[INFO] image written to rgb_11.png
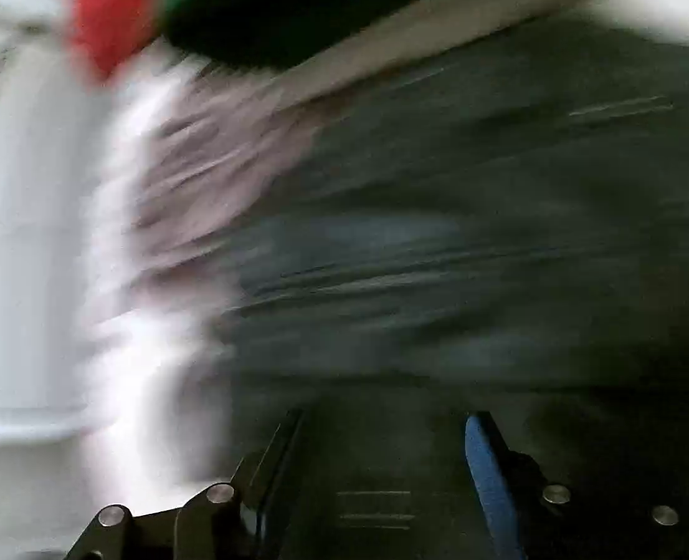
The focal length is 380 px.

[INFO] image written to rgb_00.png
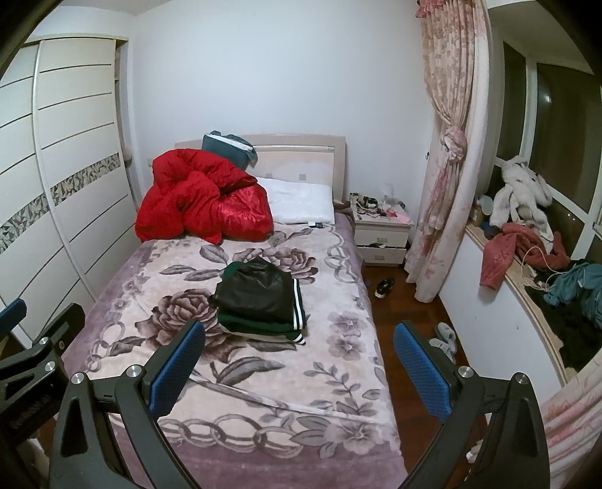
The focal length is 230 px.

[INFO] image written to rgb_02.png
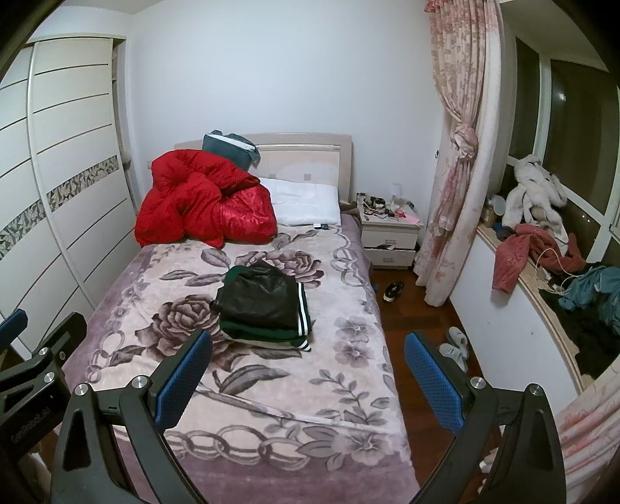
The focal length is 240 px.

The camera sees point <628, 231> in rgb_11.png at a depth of 0.101 meters.
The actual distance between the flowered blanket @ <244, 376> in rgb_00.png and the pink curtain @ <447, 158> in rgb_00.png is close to 1.399 meters.
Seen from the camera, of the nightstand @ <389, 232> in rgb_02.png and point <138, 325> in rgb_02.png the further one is the nightstand @ <389, 232> in rgb_02.png.
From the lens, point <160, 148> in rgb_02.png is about 1.569 meters away.
